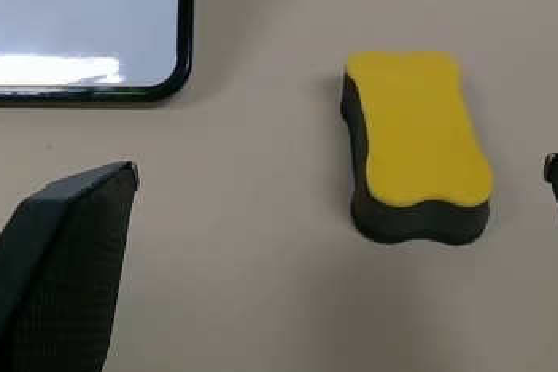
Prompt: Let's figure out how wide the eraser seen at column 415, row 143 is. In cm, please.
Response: roughly 3.9 cm

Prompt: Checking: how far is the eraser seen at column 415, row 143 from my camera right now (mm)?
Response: roughly 188 mm

